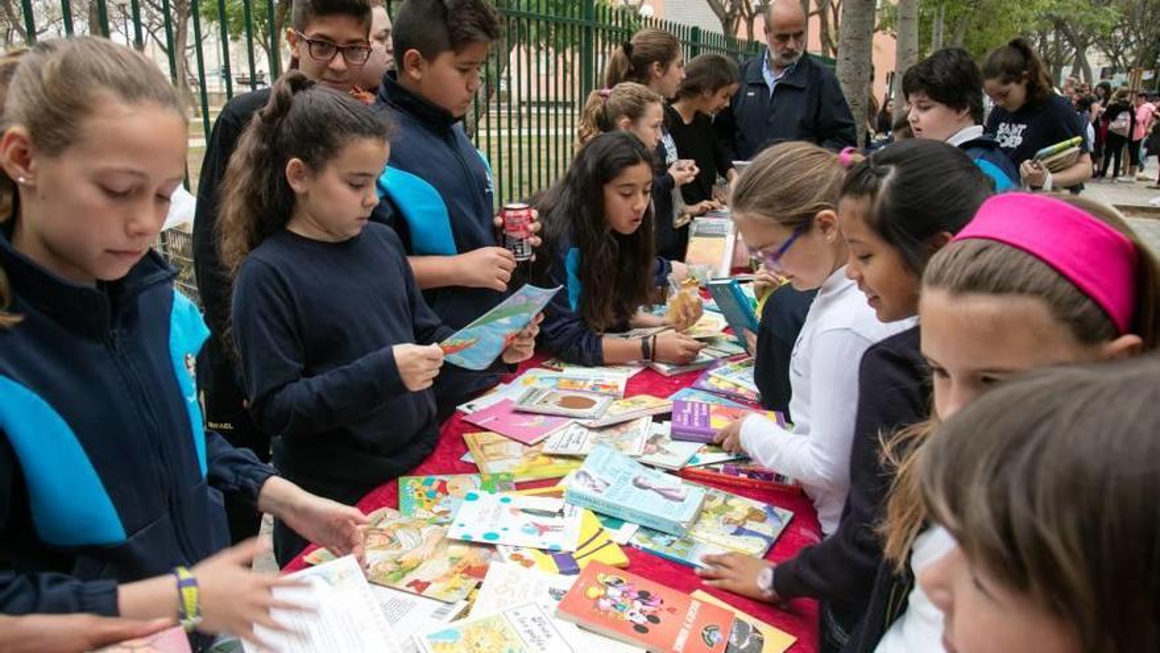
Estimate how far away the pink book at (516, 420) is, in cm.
231.8
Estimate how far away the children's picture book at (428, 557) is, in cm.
165.3
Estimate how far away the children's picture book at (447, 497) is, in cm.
194.1
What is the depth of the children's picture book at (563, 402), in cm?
244.3
